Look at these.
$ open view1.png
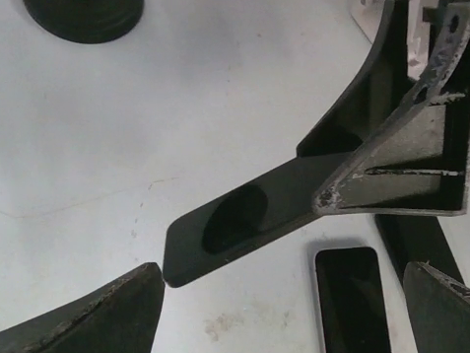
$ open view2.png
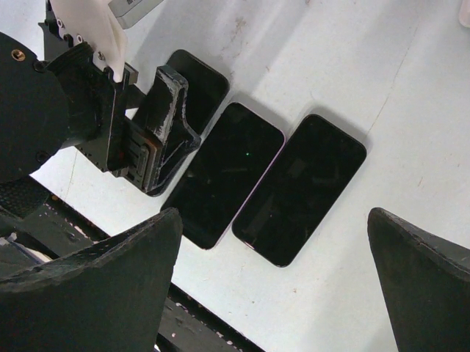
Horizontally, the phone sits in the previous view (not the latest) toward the right.
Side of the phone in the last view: right.
